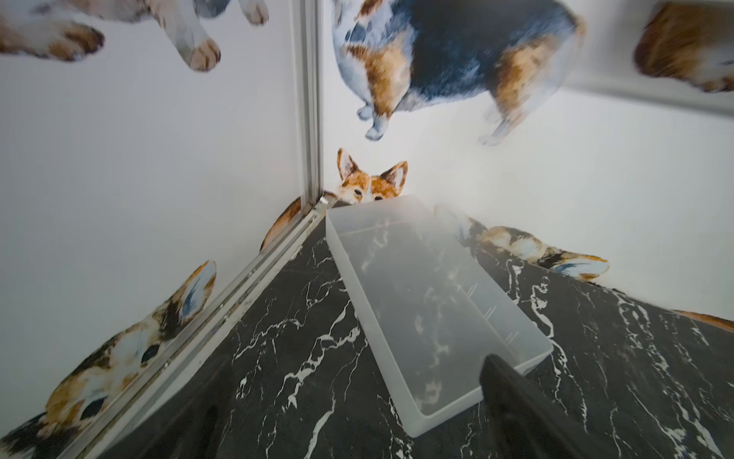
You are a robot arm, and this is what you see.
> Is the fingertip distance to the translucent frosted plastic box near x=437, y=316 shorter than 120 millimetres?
No
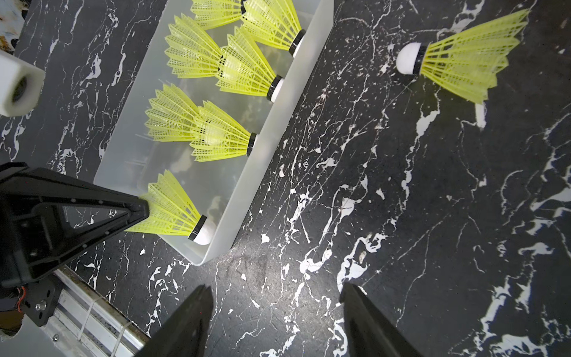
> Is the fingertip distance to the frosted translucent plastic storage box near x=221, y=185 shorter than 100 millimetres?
No
